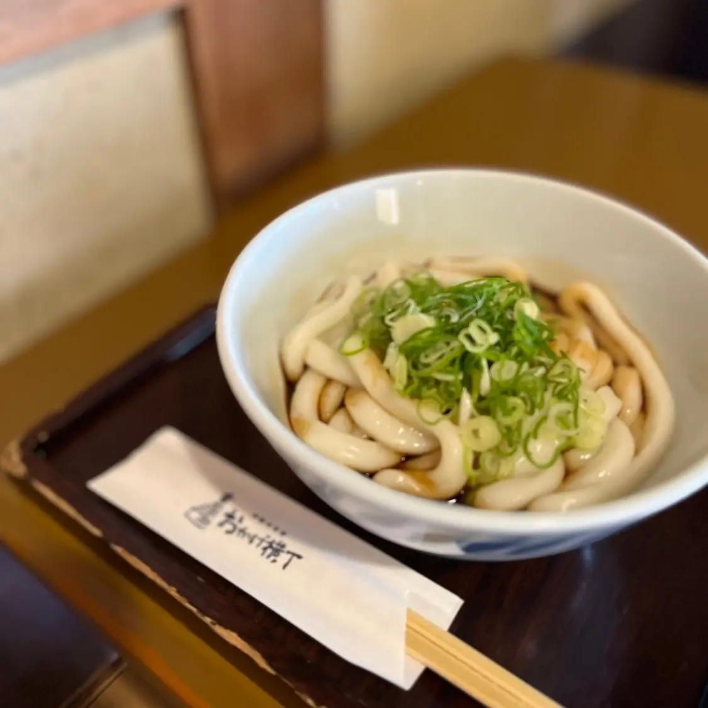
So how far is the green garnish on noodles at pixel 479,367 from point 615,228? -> 3.3 inches.
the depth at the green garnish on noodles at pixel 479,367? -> 13.8 inches.
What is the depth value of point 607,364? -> 14.8 inches.
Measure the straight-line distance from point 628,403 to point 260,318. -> 5.0 inches.
